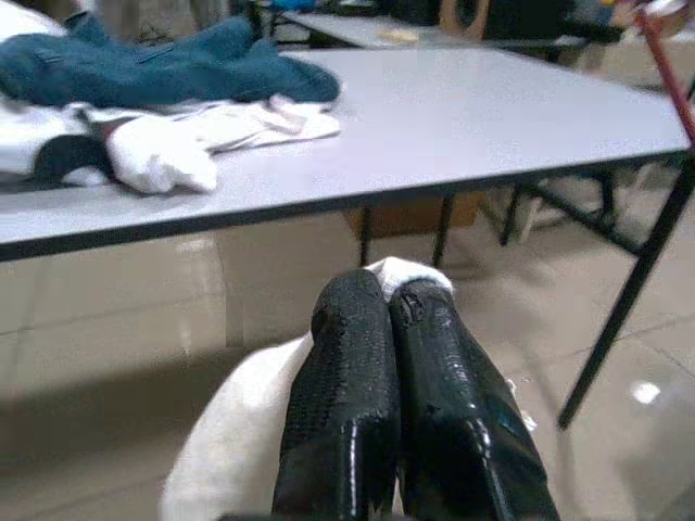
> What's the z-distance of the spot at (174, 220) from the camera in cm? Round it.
~38 cm
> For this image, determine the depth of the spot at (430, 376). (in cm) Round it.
~6 cm
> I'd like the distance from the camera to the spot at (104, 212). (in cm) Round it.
~38 cm
